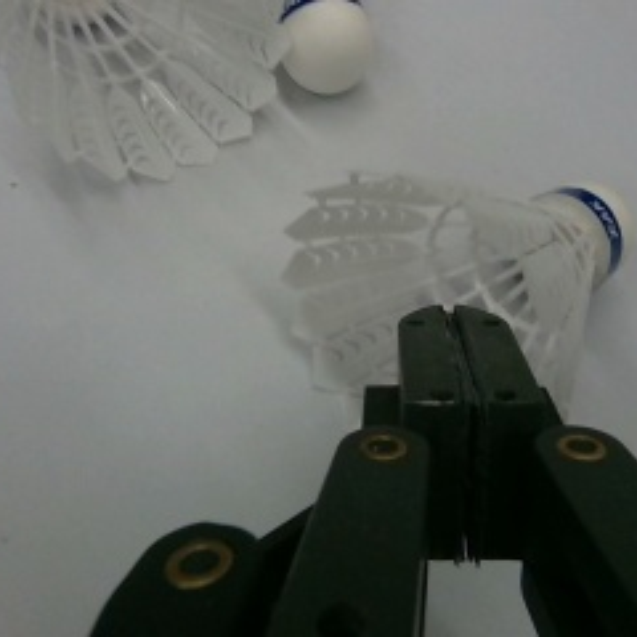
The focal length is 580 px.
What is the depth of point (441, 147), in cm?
16.4
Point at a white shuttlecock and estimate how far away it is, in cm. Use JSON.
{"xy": [141, 72], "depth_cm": 15.8}
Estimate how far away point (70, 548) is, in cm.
10.8
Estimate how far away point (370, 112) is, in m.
0.166
